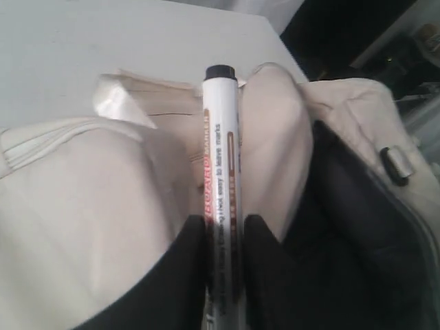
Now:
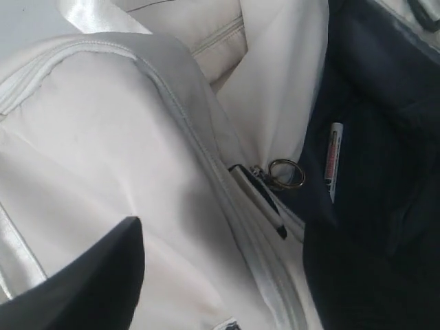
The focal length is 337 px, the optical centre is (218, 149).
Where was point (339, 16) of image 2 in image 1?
[322, 156]
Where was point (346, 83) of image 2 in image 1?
[324, 215]
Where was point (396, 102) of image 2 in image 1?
[367, 242]
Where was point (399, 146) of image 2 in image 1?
[370, 288]
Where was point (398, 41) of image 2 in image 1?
[370, 187]
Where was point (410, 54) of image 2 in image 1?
[380, 200]
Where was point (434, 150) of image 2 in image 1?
[401, 297]
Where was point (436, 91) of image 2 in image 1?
[403, 239]
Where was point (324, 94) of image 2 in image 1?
[303, 220]
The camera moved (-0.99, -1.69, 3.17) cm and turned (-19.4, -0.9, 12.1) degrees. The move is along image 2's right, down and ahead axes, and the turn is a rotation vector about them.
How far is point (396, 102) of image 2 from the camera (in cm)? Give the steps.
Match in image 1: (367, 242)
Lens distortion: small
Corrected for the turn = (367, 242) rotated by (19.4, 0.9, -12.1) degrees = (375, 93)
Shift in x = 375 - 396 = -21 px
Pixels from centre = 375 - 218 = 157 px
Depth = (focal length × move right - pixels from centre × move ahead) / shift = (337 × (-0.99) - 157 × 3.17) / (-21) = (-333.63 - 497.69) / (-21) = -831.32 / (-21) = 39.6 cm
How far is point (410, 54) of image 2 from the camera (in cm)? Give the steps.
Match in image 1: (380, 200)
Lens distortion: small
Corrected for the turn = (380, 200) rotated by (19.4, 0.9, -12.1) degrees = (386, 48)
Shift in x = 386 - 410 = -24 px
Pixels from centre = 386 - 218 = 168 px
Depth = (focal length × move right - pixels from centre × move ahead) / shift = (337 × (-0.99) - 168 × 3.17) / (-24) = (-333.63 - 532.56) / (-24) = -866.19 / (-24) = 36.1 cm
